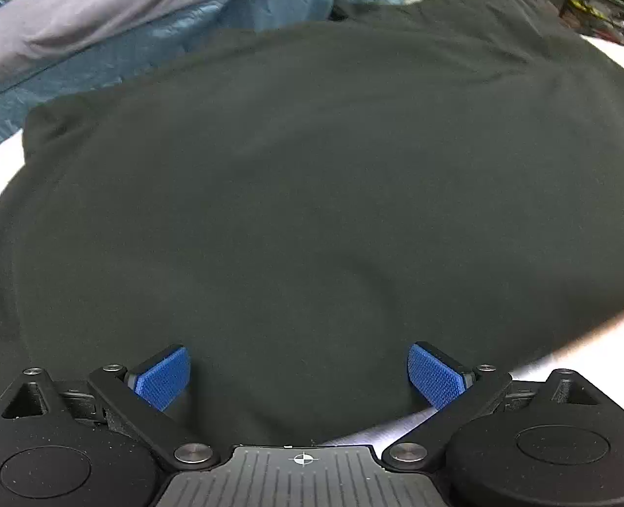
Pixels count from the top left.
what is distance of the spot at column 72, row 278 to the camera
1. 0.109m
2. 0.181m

2. 0.181m

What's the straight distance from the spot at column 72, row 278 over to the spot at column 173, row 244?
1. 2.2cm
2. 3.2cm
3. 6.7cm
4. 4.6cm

3. 6.7cm

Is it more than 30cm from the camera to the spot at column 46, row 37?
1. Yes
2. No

1. Yes

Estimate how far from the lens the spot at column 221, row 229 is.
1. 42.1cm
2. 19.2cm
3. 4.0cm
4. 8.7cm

2. 19.2cm

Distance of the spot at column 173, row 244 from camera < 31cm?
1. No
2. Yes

2. Yes

